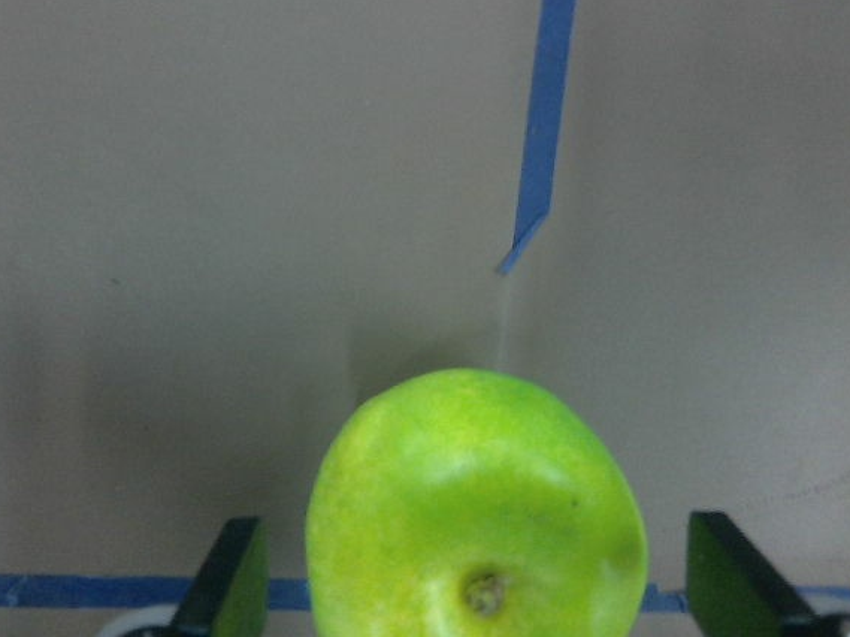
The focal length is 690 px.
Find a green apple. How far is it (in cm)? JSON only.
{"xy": [471, 513], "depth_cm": 15.0}
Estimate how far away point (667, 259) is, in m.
0.208
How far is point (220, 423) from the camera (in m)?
0.196
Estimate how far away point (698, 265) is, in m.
0.210
